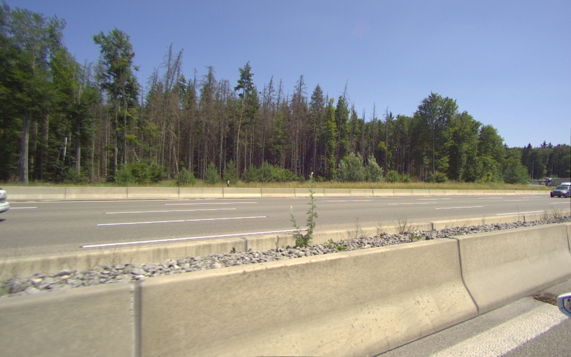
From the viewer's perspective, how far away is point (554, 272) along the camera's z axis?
4.59 metres

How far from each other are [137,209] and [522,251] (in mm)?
13742

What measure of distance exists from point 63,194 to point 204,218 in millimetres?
4743

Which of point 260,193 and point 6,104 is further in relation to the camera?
point 6,104

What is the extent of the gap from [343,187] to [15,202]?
26.4m

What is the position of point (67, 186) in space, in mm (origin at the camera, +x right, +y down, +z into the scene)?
(-7696, 214, 10238)

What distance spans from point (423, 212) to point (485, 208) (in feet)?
20.0

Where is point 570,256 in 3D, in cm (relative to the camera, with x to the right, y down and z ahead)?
(510, 132, 529)

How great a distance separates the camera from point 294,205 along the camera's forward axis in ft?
57.6

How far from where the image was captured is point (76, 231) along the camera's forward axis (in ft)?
25.9

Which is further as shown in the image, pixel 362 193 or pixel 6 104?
pixel 6 104

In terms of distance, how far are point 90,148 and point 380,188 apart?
167ft

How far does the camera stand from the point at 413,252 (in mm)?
3186

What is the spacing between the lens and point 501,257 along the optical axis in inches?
166

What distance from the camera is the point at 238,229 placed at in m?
8.69

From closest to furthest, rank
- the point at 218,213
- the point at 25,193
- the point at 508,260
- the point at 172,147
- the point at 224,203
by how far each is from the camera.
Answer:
the point at 508,260 → the point at 25,193 → the point at 218,213 → the point at 224,203 → the point at 172,147

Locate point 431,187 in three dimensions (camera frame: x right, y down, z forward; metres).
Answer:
(19.45, 0.93, 39.51)

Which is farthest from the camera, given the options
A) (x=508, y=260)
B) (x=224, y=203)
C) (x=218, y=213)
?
(x=224, y=203)

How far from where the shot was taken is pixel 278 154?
62.7 m

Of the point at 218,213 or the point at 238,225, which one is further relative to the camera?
the point at 218,213

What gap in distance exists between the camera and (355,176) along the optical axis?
54.7m

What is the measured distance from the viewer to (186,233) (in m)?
7.81

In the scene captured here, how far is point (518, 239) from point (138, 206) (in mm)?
15001
